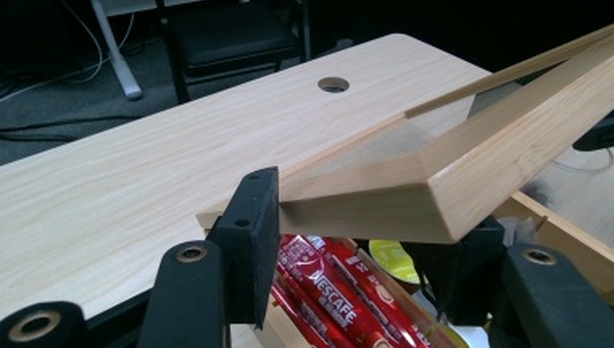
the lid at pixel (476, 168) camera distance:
0.071 metres
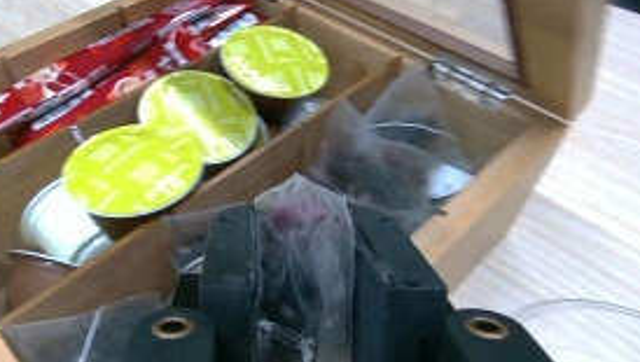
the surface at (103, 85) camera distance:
0.230 metres
